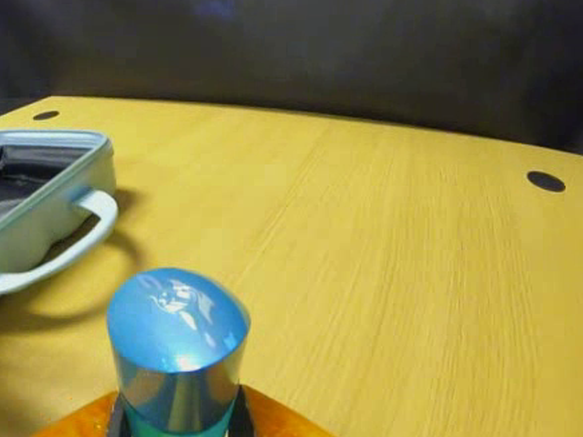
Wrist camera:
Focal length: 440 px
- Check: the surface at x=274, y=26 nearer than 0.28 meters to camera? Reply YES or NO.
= NO
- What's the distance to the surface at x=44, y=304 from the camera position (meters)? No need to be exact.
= 0.31
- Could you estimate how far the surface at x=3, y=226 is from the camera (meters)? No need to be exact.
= 0.29
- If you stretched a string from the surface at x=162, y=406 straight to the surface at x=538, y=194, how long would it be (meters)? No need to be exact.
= 0.58
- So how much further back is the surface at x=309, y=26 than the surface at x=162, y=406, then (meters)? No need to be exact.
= 0.56
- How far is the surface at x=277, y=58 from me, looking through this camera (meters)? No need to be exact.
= 0.70
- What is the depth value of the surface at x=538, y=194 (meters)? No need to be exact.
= 0.52
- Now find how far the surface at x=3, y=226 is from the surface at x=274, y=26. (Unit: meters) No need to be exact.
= 0.57
